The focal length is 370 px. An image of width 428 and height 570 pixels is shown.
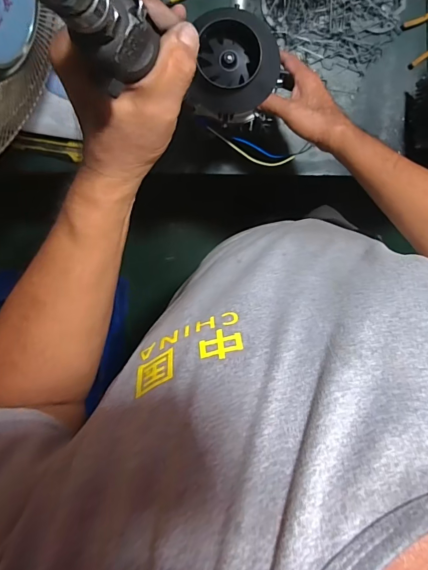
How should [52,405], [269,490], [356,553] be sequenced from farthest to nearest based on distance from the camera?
[52,405], [269,490], [356,553]

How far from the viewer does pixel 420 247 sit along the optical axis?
1.238 ft

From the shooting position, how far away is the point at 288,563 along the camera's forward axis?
147 millimetres

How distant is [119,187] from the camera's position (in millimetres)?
276

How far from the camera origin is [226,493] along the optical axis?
17.3cm

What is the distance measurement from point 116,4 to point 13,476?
274 mm

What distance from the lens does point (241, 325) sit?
24.8 cm

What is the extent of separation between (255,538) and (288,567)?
1.6cm

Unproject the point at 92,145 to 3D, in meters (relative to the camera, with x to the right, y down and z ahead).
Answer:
(-0.083, -0.099, 0.256)

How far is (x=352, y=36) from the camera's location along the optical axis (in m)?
0.586

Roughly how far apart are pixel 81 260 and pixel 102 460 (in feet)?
0.464

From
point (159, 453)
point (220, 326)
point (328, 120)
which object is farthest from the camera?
point (328, 120)

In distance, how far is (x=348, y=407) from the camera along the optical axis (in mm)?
178

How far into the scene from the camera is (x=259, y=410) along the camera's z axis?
0.191 metres

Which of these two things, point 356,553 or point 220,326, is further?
point 220,326

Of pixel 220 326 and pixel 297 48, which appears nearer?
pixel 220 326

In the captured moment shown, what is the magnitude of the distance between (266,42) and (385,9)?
0.426m

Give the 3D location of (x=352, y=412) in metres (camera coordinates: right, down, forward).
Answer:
(0.065, 0.057, 0.177)

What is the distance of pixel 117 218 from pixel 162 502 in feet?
0.627

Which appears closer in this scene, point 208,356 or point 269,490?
point 269,490

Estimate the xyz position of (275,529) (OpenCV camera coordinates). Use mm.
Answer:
(25, 90, 158)

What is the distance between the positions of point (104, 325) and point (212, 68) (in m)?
0.281

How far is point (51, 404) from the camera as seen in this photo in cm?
34.3
